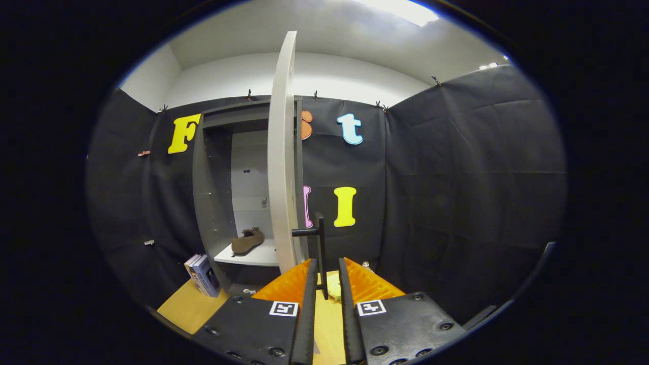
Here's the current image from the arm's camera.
The brown shoe at [247, 241] appears at a camera distance of 54.5 centimetres.
The point at [360, 89] appears at a camera distance of 134.1 centimetres.
The shoe cabinet at [213, 192] appears at a camera distance of 53.5 centimetres.
The point at [410, 240] appears at a camera distance of 103.6 centimetres.
The point at [378, 226] appears at a camera distance of 132.2 centimetres.
